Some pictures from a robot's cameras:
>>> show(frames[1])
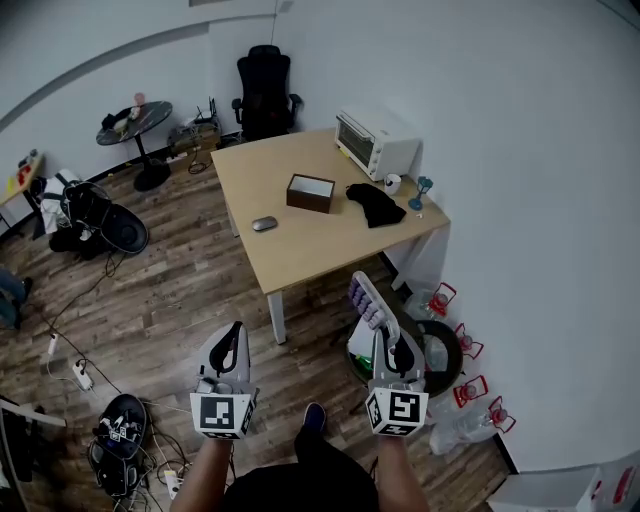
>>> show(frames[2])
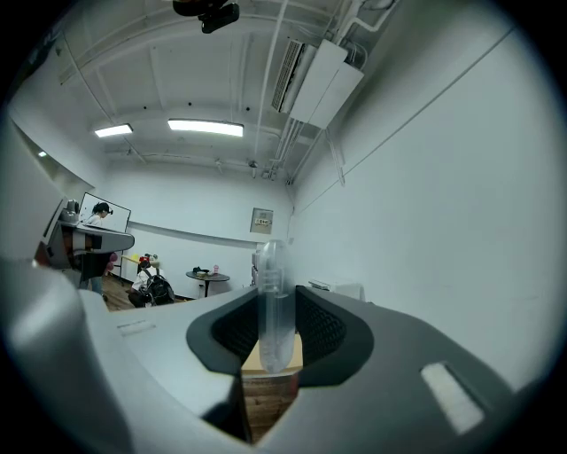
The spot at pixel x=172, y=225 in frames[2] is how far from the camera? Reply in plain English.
Its depth is about 7.9ft.

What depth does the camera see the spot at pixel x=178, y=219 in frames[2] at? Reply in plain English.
Depth: 8.1ft.

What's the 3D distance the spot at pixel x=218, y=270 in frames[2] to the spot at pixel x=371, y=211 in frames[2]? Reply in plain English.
Approximately 9.2ft.

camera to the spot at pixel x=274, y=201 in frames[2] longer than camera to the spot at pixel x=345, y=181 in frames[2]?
Yep.

